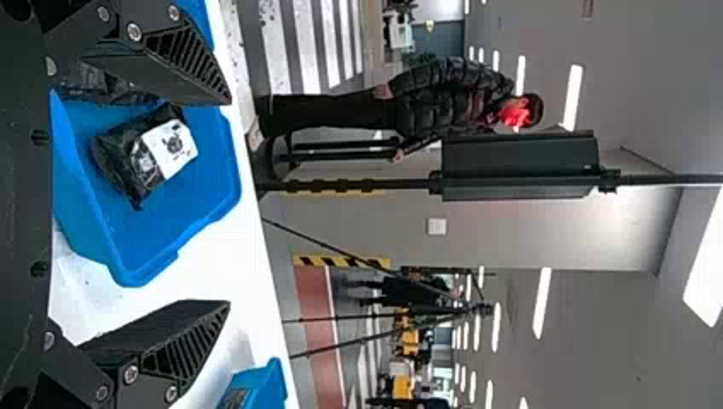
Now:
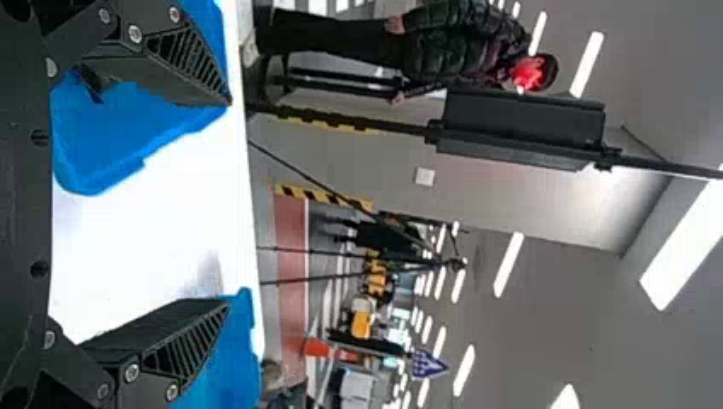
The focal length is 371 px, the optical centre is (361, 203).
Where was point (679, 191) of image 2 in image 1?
[695, 201]
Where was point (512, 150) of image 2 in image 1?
[515, 188]
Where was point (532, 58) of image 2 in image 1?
[518, 99]
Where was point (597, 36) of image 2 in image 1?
[577, 69]
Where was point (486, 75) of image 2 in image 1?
[477, 122]
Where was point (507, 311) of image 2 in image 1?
[550, 351]
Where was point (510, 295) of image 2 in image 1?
[551, 334]
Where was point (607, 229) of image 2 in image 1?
[633, 249]
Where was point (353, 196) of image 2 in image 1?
[370, 256]
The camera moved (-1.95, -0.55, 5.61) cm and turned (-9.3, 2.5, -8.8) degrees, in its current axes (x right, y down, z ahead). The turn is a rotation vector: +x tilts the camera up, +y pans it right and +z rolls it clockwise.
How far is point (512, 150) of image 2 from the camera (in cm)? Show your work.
In image 1: (515, 188)
Lens distortion: small
Without the rotation = (515, 188) rotated by (9.3, -2.5, 8.8) degrees = (504, 150)
Parallax in x = 504 − 512 = -8 px, too small to triangulate
Depth ≈ 173.1 cm
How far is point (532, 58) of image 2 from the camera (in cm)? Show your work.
In image 1: (518, 99)
Lens distortion: small
Without the rotation = (518, 99) rotated by (9.3, -2.5, 8.8) degrees = (527, 59)
Parallax in x = 527 − 532 = -5 px, too small to triangulate
Depth ≈ 213.3 cm
